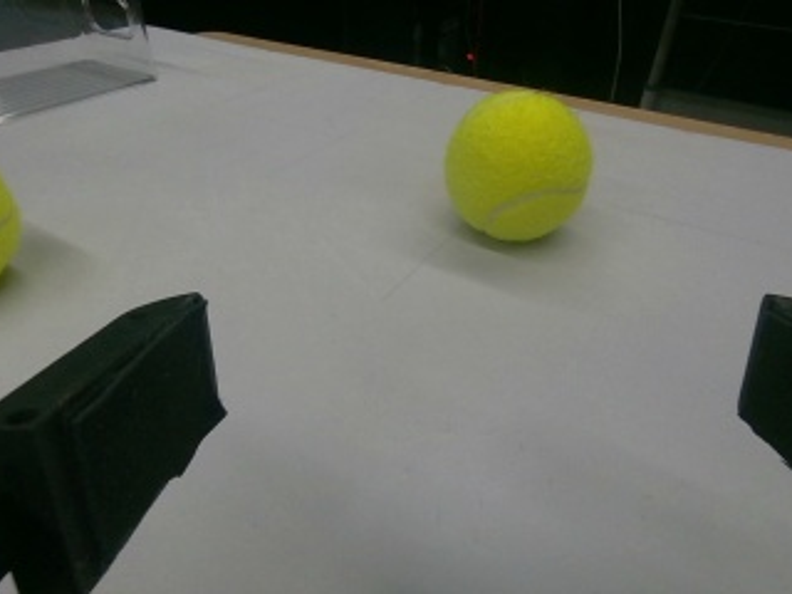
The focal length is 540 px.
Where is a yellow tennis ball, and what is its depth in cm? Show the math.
Location: (518, 162)
Edges: (499, 239), (536, 92)
Size in pixels = sqrt((536 - 499)^2 + (239 - 92)^2) = 152 px
Real size: about 6.4 cm
Distance = focal length * real size / size in pixels = 540 * 6.4 / 152 = 22.7 cm
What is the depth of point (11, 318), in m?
0.202
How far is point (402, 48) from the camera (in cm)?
128.3
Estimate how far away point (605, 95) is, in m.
1.573
